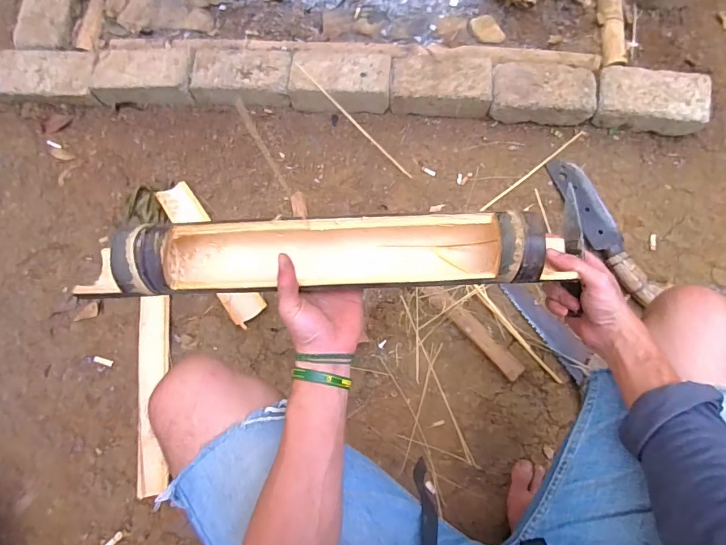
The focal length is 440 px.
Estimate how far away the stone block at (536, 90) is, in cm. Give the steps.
Opposite edges: (493, 92), (596, 96)
True size ≈ 21.8 cm
Size in pixels = √((596 − 493)² + (96 − 92)²) = 103 px
Depth = focal length × true size / size in pixels = 440 × 21.8 / 103 = 93.1 cm
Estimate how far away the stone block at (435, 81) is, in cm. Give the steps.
Opposite edges: (390, 83), (492, 87)
True size ≈ 21.6 cm
Size in pixels = √((492 − 390)² + (87 − 83)²) = 102 px
Depth = focal length × true size / size in pixels = 440 × 21.6 / 102 = 93.2 cm
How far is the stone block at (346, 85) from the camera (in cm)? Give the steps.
Opposite edges: (289, 78), (390, 83)
True size ≈ 21.7 cm
Size in pixels = √((390 − 289)² + (83 − 78)²) = 101 px
Depth = focal length × true size / size in pixels = 440 × 21.7 / 101 = 94.5 cm
